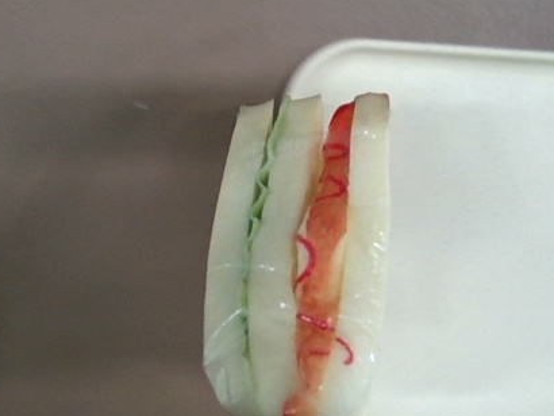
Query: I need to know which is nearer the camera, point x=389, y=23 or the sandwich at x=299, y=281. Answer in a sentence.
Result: From the camera's viewpoint, the closer of point x=389, y=23 and the sandwich at x=299, y=281 is the sandwich at x=299, y=281.
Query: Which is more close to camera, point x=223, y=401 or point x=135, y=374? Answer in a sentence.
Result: Checking point x=223, y=401 against point x=135, y=374, the one with less depth is point x=223, y=401.
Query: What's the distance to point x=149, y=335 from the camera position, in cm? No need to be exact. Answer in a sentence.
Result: From the lens, point x=149, y=335 is about 29 centimeters away.
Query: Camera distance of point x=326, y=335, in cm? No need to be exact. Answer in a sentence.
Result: Point x=326, y=335 sits 12 centimeters from the camera.
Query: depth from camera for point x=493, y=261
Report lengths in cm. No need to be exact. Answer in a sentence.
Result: Point x=493, y=261 lies at roughly 25 centimeters from the camera.
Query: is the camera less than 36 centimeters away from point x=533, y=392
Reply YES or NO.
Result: YES
